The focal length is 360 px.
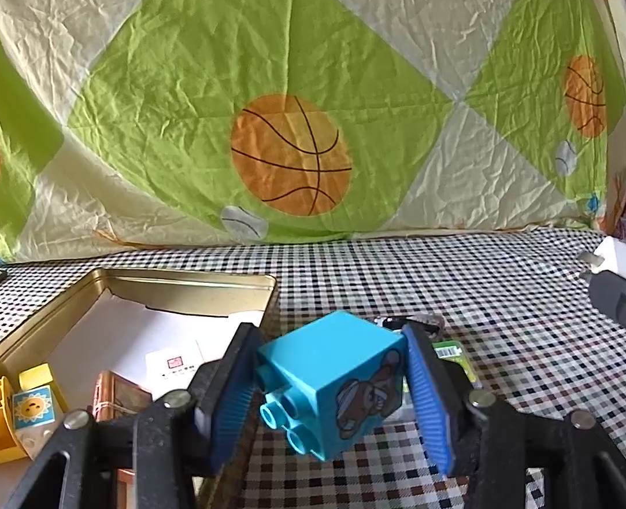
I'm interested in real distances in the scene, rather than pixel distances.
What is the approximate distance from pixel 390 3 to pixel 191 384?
1.576 ft

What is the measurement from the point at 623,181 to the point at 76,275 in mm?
1065

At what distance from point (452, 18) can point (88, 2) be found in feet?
1.632

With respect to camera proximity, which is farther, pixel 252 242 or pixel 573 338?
pixel 252 242

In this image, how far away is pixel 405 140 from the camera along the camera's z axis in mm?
445

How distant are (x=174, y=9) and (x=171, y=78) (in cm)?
9.2

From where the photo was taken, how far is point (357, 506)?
14.8 centimetres

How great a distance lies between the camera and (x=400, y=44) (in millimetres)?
395

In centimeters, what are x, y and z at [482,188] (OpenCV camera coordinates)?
(25.9, -9.9, 48.9)

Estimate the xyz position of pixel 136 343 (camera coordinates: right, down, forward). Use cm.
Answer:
(-15.1, 7.7, 26.8)

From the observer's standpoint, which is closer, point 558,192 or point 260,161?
point 260,161

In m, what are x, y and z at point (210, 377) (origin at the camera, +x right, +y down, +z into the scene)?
(-0.027, 0.033, 0.087)

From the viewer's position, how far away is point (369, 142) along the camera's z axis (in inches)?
17.23

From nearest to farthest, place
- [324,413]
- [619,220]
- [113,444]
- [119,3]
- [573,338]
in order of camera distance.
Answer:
1. [113,444]
2. [324,413]
3. [573,338]
4. [119,3]
5. [619,220]

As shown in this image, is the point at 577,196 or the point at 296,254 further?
the point at 577,196

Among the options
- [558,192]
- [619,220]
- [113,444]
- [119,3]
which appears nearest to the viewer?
[113,444]

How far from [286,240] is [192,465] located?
0.432 metres

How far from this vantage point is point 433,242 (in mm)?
501

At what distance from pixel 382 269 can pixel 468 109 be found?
0.868ft

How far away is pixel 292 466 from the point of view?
0.579 feet

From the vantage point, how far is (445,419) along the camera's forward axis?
0.071 m

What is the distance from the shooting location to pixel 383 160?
17.73 inches

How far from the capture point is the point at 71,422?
2.50 inches
